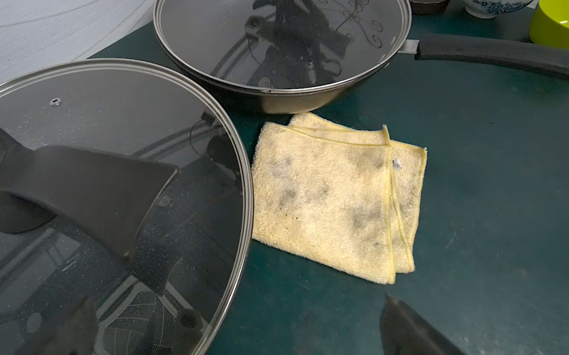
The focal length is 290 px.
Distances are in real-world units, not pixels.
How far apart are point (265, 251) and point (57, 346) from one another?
0.219 meters

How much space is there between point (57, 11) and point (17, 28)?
0.053 metres

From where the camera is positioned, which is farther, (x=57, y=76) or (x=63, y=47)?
(x=63, y=47)

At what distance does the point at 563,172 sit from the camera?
35.9cm

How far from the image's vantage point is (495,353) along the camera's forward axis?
26.5cm

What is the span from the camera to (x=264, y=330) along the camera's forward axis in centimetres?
25.0

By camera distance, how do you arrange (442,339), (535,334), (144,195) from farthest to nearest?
(535,334)
(144,195)
(442,339)

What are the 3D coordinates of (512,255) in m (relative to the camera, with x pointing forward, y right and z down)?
(0.306, 0.203, 0.065)

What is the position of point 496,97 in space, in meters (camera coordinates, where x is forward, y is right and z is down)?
(0.411, 0.266, -0.098)

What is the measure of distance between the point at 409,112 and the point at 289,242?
22.7 centimetres

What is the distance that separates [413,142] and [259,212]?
0.199 m

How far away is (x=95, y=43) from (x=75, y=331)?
1.494ft

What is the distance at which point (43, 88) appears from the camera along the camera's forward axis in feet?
0.755

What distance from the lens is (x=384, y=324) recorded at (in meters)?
0.105

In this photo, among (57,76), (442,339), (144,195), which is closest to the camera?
(442,339)

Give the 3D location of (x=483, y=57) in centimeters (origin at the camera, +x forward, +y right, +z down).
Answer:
(30.7, 18.9, -11.1)

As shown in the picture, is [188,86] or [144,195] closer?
[144,195]

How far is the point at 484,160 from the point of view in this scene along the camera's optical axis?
14.12 inches

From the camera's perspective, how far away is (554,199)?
1.119 ft

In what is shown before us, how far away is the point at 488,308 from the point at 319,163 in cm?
18.1

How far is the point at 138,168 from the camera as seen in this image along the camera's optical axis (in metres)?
0.125

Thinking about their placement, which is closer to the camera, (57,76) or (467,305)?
(57,76)

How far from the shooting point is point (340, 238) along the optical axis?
0.286m
